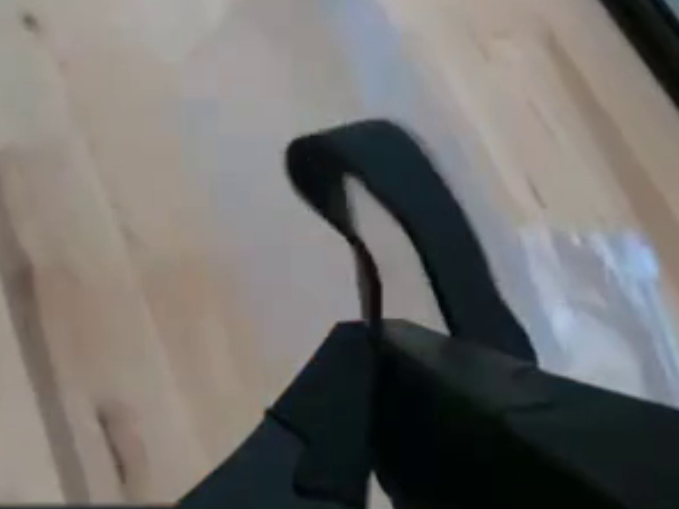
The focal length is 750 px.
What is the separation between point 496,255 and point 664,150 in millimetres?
139

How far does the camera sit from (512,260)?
1.062 ft

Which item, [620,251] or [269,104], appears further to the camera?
[620,251]

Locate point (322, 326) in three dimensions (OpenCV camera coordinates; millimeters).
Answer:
(-7, 26, 276)

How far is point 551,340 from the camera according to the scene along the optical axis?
12.26 inches

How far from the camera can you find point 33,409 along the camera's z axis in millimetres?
226

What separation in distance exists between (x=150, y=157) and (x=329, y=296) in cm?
8.7

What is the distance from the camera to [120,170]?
274 mm

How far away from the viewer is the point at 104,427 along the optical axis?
23.2 centimetres

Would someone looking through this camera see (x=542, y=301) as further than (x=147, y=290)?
Yes

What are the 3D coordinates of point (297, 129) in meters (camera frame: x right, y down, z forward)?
(-0.018, -0.053, 0.313)

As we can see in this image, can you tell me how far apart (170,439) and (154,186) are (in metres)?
0.094

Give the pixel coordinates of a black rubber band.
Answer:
(388, 218)

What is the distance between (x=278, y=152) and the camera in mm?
305

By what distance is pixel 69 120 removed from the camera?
275 mm

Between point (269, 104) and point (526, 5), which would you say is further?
point (526, 5)

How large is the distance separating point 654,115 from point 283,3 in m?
0.210

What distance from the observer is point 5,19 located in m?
0.284
